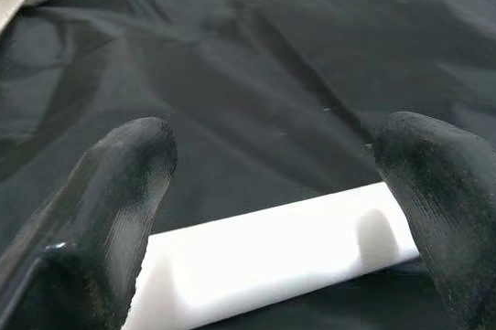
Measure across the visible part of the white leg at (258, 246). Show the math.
Real size ≈ 3.0 cm
Edge pixels: (251, 213), (272, 303)
Apparent size = √((272 − 251)² + (303 − 213)²) = 92 px
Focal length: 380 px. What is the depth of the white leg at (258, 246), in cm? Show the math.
Depth = focal length × real size / apparent size = 380 × 3.0 / 92 = 12.4 cm
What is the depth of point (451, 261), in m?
0.070
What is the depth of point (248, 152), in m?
0.207
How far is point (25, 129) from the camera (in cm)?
24.5
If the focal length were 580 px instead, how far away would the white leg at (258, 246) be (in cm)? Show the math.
Depth = focal length × real size / apparent size = 580 × 3.0 / 92 = 18.9 cm
